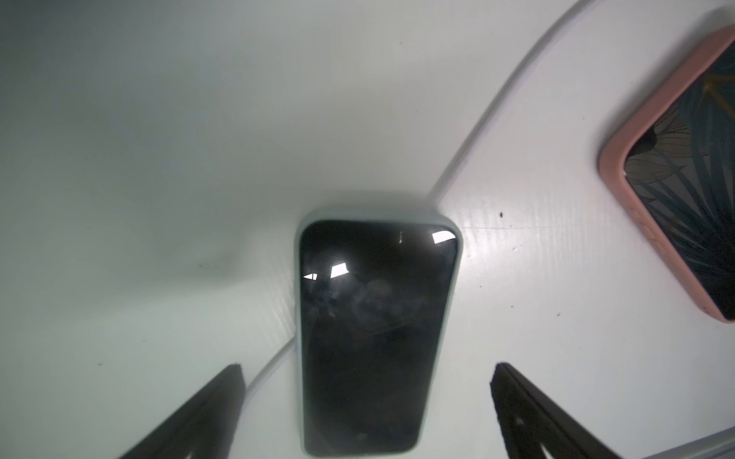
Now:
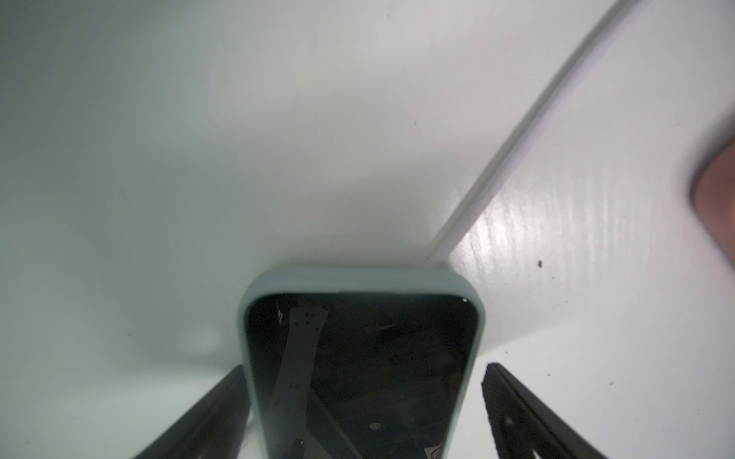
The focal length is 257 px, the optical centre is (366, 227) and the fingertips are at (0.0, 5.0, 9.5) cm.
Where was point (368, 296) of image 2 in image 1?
[383, 225]
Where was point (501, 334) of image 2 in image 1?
[475, 269]
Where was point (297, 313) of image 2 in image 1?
[332, 239]
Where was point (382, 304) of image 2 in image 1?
[395, 232]
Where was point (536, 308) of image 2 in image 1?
[501, 249]
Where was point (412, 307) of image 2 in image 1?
[415, 235]
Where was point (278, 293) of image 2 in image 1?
[325, 220]
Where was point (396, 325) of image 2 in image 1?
[402, 249]
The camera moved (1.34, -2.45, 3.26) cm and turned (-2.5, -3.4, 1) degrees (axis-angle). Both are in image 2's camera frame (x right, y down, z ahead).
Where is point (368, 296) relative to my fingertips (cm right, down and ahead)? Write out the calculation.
Same point in image 1: (383, 225)
Lens distortion: small
Without the rotation = (383, 225) rotated by (2.5, 3.4, -1) degrees = (398, 213)
Parallax in y = 213 - 296 = -83 px
Pixels from centre = 213 - 227 = -14 px
Depth = (focal length · move down - pixels from centre · move ahead) / parallax = (257 · (-2.45) - (-14) · 3.26) / (-83) = (-629.65 - (-45.64)) / (-83) = -584.01 / (-83) = 7.0 cm
Right of the camera = (x - centre x) · depth / focal length = (368 - 366) · 7.0 / 257 = 0.1 cm
Down from the camera = (y - centre y) · depth / focal length = (296 - 227) · 7.0 / 257 = 1.9 cm
From the fingertips = (right, down, depth) - fingertips = (0.1, 1.9, 7.0) - (0.0, 5.0, 9.5) = (0.1, -3.1, -2.5) cm
Would the fingertips close on that exact spot? no
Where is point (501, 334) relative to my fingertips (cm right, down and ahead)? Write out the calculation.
Same point in image 1: (475, 269)
Lens distortion: small
Without the rotation = (475, 269) rotated by (2.5, 3.4, -1) degrees = (493, 256)
Parallax in y = 256 - 334 = -78 px
Pixels from centre = 256 - 227 = 29 px
Depth = (focal length · move down - pixels from centre · move ahead) / parallax = (257 · (-2.45) - 29 · 3.26) / (-78) = (-629.65 - 94.54) / (-78) = -724.19 / (-78) = 9.3 cm
Right of the camera ≈ 4.9 cm
Down from the camera ≈ 3.6 cm
From the fingertips = (right, down, depth) - fingertips = (4.9, 3.6, 9.3) - (0.0, 5.0, 9.5) = (4.9, -1.4, -0.2) cm
Would the fingertips close on that exact spot? maybe
